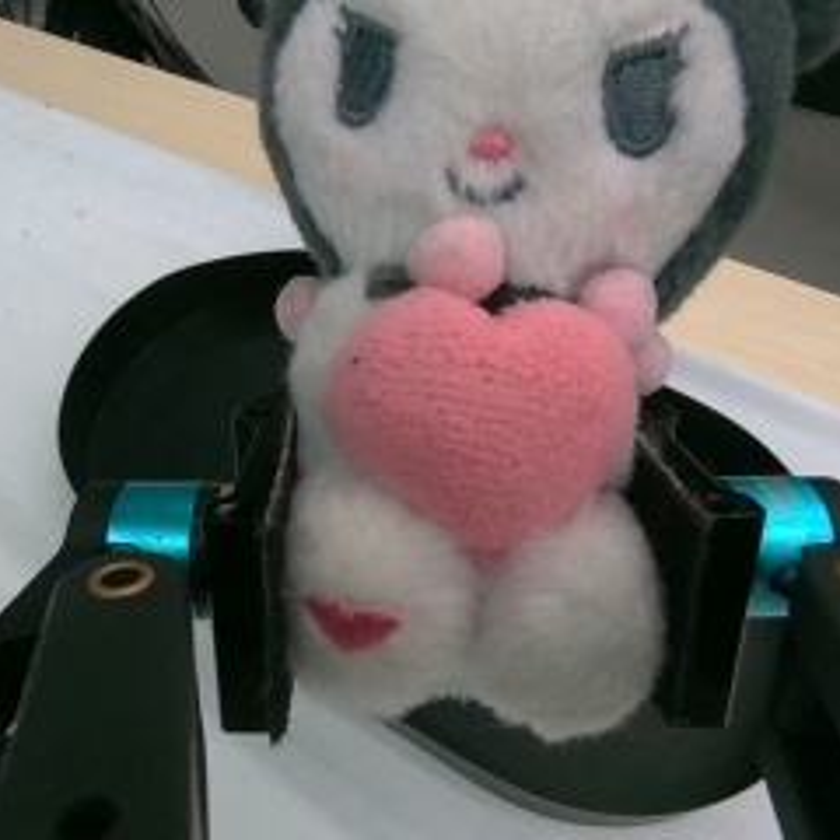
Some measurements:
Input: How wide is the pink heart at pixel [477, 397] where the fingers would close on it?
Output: I'd estimate 0.02 meters.
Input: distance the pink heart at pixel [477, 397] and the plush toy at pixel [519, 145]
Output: Roughly 0.02 meters in a straight line.
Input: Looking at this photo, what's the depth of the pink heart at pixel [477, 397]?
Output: The pink heart at pixel [477, 397] sits about 0.06 meters away.
